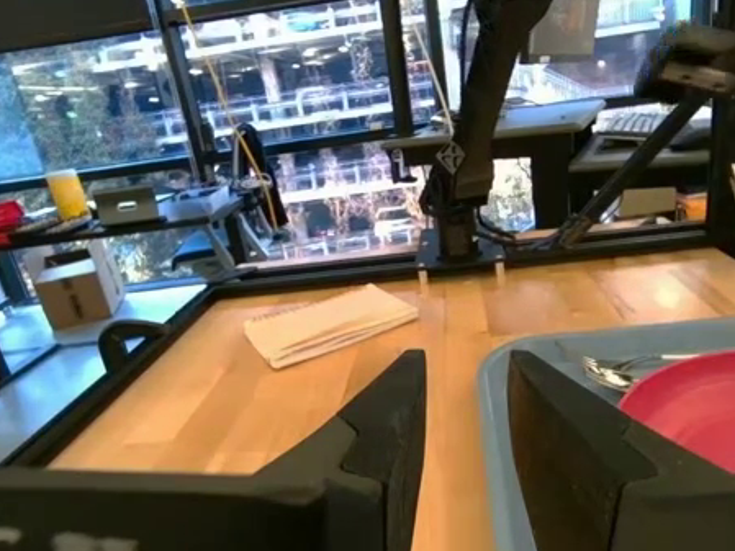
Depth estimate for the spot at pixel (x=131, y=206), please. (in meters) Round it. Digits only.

2.1

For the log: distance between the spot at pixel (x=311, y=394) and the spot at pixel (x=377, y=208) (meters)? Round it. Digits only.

2.7

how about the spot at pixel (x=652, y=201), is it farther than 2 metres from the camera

no

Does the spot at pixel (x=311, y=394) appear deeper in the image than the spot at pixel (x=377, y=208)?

no

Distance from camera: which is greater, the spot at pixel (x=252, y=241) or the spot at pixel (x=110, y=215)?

spot at pixel (x=252, y=241)

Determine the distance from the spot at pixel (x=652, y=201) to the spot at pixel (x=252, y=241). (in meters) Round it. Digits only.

2.0

